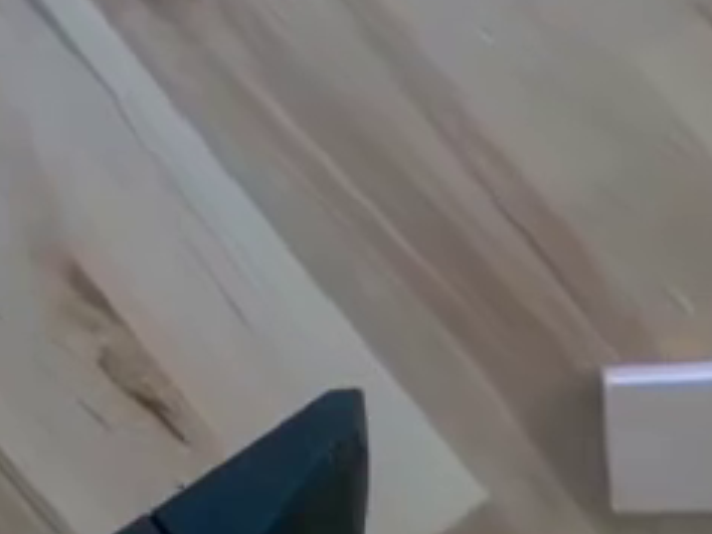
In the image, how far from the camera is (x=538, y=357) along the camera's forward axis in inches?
8.70

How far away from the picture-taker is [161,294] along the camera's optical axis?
0.804 ft

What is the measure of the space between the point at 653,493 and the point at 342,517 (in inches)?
5.25

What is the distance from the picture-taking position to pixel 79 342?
0.25 m

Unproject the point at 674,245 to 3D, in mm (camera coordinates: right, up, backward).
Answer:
(71, 5, -210)

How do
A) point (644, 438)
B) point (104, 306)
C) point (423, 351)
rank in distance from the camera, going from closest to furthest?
point (644, 438) < point (423, 351) < point (104, 306)

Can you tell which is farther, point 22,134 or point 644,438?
point 22,134

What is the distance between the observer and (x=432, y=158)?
0.734 ft

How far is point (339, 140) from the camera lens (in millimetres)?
229

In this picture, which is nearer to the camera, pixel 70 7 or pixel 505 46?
pixel 505 46

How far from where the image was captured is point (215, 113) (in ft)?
0.78

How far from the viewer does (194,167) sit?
0.787 feet

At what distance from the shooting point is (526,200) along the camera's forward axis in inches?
8.61

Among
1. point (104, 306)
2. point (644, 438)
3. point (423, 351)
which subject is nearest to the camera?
point (644, 438)

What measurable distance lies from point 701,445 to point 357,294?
3.34 inches

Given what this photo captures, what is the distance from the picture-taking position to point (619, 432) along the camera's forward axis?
0.21 m

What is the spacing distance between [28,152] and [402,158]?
94 mm

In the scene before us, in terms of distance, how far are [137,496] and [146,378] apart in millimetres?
30

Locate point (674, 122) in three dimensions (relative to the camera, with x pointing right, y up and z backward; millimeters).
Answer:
(70, 32, -208)

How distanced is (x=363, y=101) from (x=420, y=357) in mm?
61

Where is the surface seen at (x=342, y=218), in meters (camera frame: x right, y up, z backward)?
(-0.002, 0.011, -0.231)

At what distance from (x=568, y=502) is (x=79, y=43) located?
0.522ft
